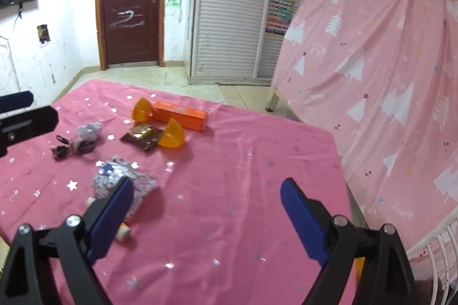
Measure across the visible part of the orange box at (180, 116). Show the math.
Physical size ≈ 8.9 cm
Endpoints: (152, 109), (205, 122)
Size in the image = √((205 − 152)² + (122 − 109)²) = 55 px
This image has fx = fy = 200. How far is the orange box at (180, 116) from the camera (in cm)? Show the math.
Depth = focal length × physical size ÷ size in the image = 200 × 8.9 ÷ 55 = 32.4 cm
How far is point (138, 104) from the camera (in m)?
0.304
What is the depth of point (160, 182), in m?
0.229
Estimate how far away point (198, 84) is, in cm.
214.7
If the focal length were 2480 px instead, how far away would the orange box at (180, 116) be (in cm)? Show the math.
Depth = focal length × physical size ÷ size in the image = 2480 × 8.9 ÷ 55 = 401.3 cm
